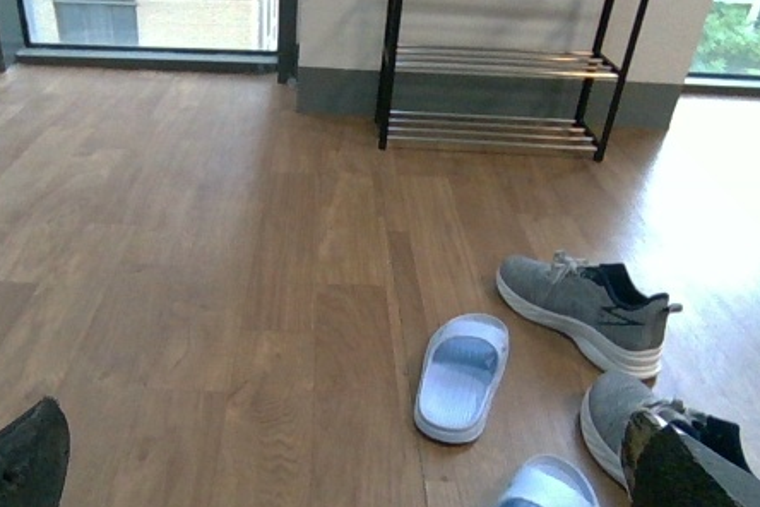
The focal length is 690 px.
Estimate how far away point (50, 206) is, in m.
1.24
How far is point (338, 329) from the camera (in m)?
0.93
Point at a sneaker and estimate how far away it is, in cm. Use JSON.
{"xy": [593, 304], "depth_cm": 91.8}
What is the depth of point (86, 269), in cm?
105.6
